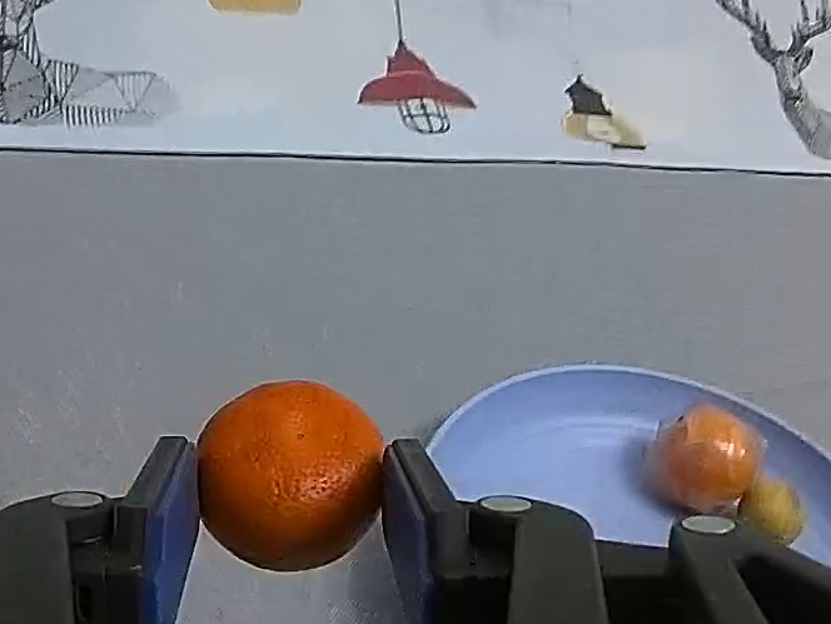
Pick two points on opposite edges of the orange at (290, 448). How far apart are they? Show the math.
Actual span ≈ 3.3 cm
Endpoints: (290, 381), (290, 570)
Span in the image = 570 - 381 = 189 px
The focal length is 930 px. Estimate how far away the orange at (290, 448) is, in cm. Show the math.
Distance from the camera = focal length · actual span / span in the image = 930 · 3.3 / 189 = 16.2 cm
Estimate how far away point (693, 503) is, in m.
0.32
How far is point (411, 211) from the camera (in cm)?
49.6
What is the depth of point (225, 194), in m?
0.48
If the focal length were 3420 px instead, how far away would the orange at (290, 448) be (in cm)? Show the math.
Distance from the camera = focal length · actual span / span in the image = 3420 · 3.3 / 189 = 59.7 cm
